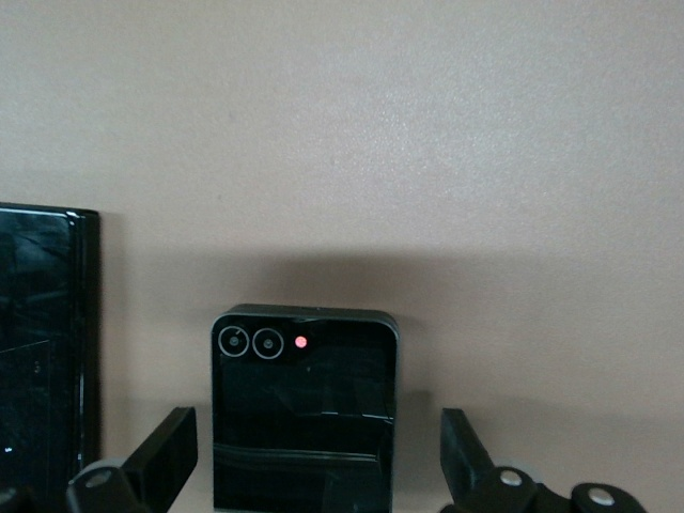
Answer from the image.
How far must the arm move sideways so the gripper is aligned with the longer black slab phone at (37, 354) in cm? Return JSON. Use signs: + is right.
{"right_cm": -11.5}
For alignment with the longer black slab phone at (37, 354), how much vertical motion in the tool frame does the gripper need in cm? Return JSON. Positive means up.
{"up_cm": 2.4}
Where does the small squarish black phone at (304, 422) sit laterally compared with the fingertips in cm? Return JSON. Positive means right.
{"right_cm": -0.5}
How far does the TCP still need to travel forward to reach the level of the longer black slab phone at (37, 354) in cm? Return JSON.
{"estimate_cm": 0.5}
